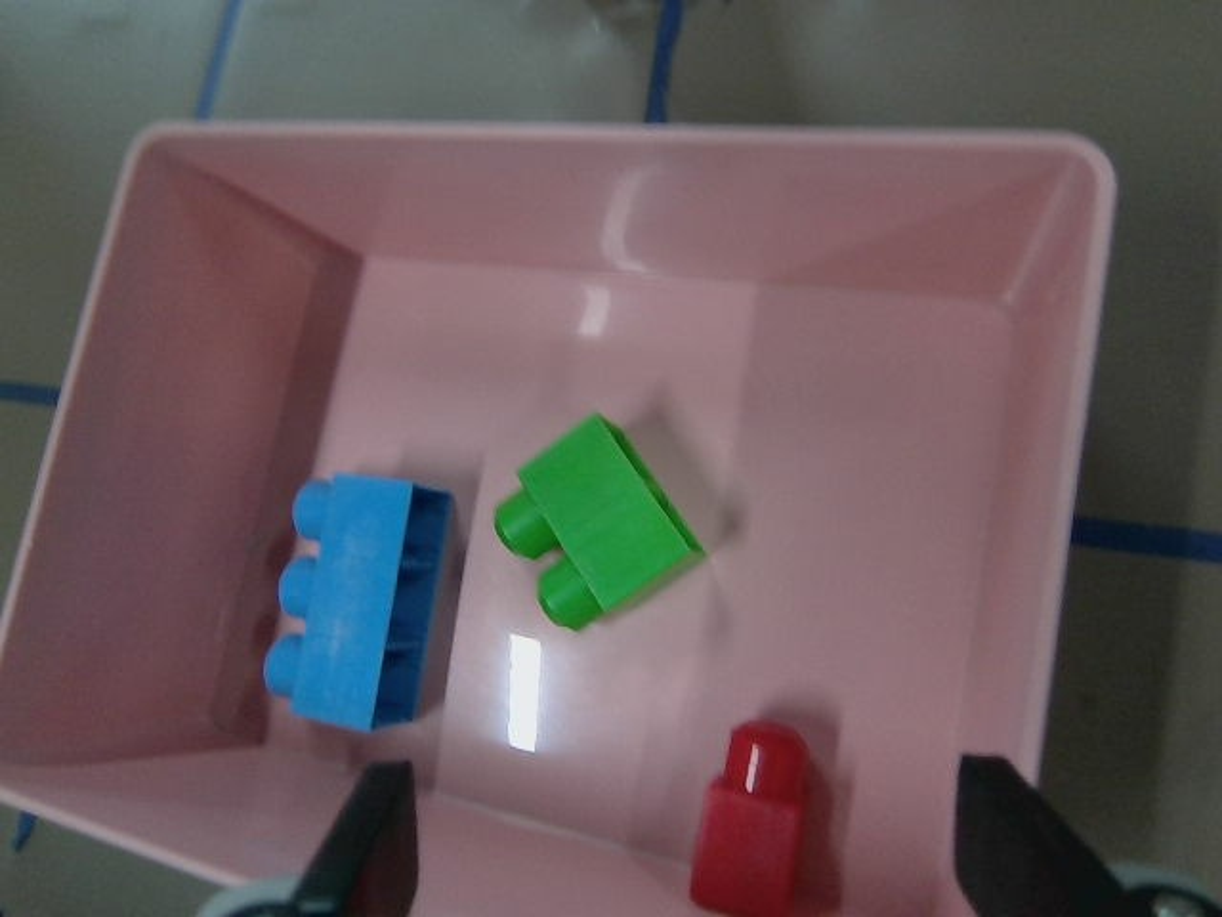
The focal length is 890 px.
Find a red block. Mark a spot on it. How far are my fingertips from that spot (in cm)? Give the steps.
Where the fingertips would meet: at (680, 778), depth ≈ 16.0 cm
Red block: at (749, 845), depth ≈ 28.6 cm
Ahead = object depth - fingertip depth = 28.6 - 16.0 = 12.6 cm
Right of the fingertips ≈ 3.2 cm
Down from the fingertips ≈ 6.7 cm
Total distance = √(ahead² + right² + down²) = √(12.6² + 3.2² + 6.7²) = 14.6 cm
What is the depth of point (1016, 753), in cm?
20.9
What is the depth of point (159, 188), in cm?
33.7
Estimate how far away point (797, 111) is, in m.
0.359
